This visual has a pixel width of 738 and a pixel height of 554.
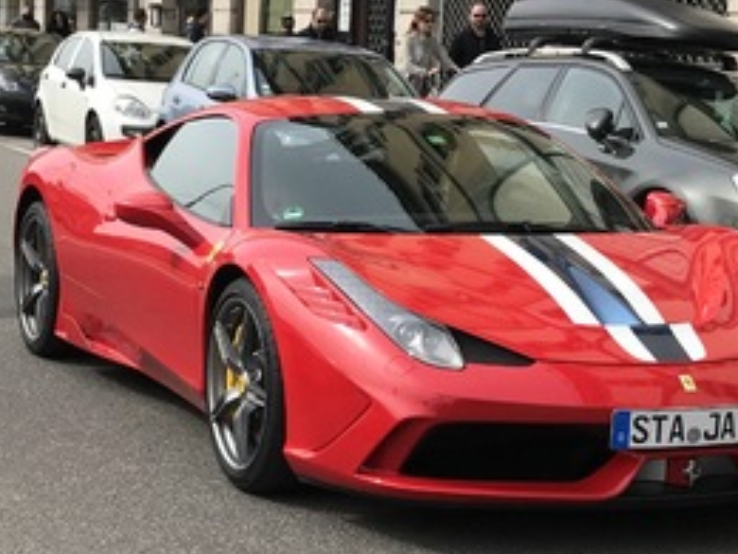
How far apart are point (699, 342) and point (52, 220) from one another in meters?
3.40

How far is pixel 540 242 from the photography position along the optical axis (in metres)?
5.49

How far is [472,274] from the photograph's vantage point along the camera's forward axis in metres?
5.13

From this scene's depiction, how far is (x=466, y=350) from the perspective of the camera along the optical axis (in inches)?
186

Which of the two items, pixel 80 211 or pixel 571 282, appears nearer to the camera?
pixel 571 282

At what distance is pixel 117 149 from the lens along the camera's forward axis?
723cm

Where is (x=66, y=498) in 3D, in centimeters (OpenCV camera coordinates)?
(-97, 71, 523)

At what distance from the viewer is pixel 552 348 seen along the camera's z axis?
4741mm

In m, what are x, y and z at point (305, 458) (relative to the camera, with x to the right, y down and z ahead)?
(-0.19, 0.55, 4.93)

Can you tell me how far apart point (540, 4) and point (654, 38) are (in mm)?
1083

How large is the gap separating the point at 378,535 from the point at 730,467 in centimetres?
106

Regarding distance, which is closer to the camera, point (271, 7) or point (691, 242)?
point (691, 242)

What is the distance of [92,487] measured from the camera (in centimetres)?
537

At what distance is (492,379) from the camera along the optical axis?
15.2ft

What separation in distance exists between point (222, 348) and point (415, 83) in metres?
13.1

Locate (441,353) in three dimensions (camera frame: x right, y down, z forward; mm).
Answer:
(207, 220, 4692)

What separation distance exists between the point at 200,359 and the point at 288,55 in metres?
9.05

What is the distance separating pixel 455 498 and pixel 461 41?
46.4 ft

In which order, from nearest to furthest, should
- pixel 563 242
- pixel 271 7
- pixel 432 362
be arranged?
pixel 432 362
pixel 563 242
pixel 271 7

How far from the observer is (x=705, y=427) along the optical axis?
4.69 metres

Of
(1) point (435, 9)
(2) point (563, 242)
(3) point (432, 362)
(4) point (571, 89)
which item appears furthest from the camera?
(1) point (435, 9)

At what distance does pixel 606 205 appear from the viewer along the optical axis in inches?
238

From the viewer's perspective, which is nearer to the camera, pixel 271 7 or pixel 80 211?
pixel 80 211
